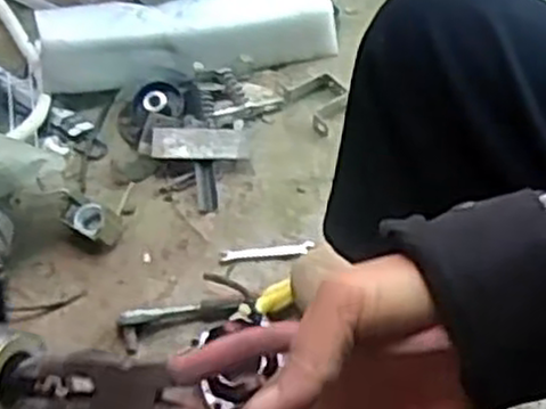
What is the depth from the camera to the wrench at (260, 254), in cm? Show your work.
Edges: (219, 261), (312, 248)
Actual size parallel to the image plane ≈ 10.4 cm
Apparent size = √((312 - 219)² + (261 - 248)²) = 94 px
Focal length ≈ 840 px
Distance from the camera = focal length × actual size / apparent size = 840 × 10.4 / 94 = 92.9 cm
